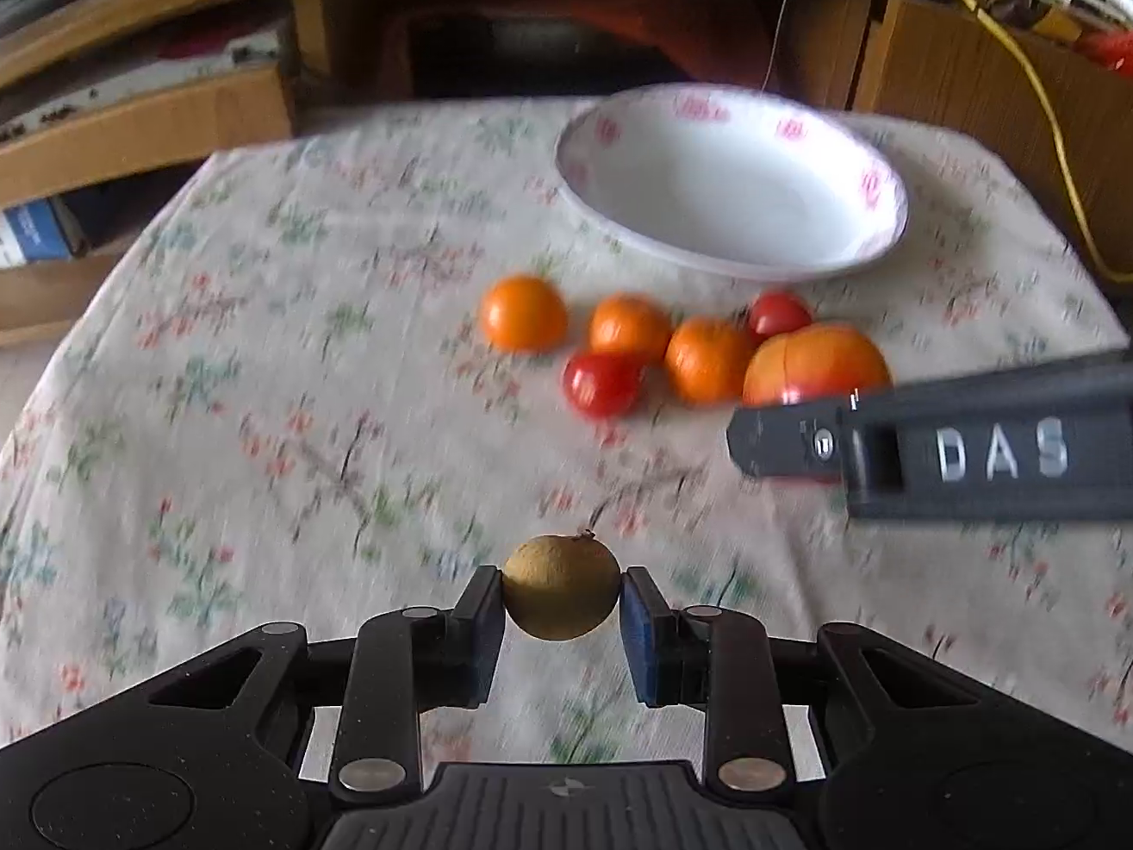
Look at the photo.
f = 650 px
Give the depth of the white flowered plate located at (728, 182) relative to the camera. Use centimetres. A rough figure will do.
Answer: 33 centimetres
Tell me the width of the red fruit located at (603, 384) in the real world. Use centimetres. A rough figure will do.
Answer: 3 centimetres
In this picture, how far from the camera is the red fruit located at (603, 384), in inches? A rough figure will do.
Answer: 9 inches
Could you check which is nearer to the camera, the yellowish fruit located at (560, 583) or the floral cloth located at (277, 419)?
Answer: The yellowish fruit
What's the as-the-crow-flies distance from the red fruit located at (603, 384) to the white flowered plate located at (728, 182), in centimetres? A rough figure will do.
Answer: 17 centimetres
